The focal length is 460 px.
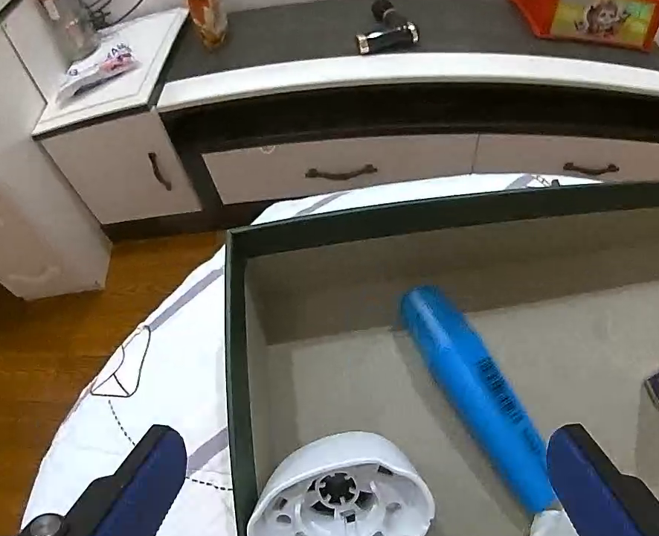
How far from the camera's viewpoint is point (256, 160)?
37.57 inches

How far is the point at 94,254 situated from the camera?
1.072m

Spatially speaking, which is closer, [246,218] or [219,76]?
[219,76]

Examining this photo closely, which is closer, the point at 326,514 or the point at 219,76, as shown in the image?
the point at 326,514

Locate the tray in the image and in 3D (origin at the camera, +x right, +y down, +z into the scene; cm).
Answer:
(236, 405), at (-2.9, 4.2, 13.6)

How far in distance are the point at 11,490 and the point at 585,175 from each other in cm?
160.8

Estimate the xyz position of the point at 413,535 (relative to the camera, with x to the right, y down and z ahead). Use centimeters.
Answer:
(2.4, 8.1, 12.0)

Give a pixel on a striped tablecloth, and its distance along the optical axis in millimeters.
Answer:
(166,405), 192 millimeters

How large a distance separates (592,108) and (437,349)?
95.5 cm

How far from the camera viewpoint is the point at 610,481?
0.072 meters

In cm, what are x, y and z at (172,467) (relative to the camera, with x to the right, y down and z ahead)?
(-4.0, 4.8, 10.1)

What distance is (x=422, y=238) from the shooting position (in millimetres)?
180

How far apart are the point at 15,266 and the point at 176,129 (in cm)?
54.0

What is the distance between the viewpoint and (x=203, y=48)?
903 mm

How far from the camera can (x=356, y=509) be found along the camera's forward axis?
0.130 m

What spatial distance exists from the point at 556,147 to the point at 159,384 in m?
0.958

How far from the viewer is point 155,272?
1112mm

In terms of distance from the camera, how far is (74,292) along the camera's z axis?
3.615 ft
